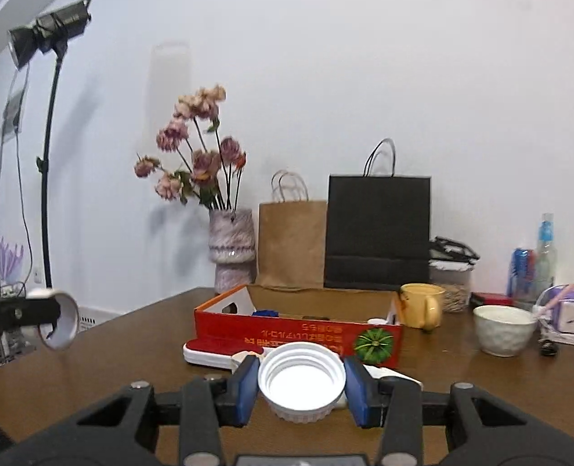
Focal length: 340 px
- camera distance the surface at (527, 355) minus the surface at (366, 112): -432 mm
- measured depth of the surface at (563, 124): 685 mm
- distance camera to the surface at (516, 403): 315 mm
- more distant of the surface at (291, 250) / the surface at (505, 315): the surface at (291, 250)
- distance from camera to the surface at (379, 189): 784 mm
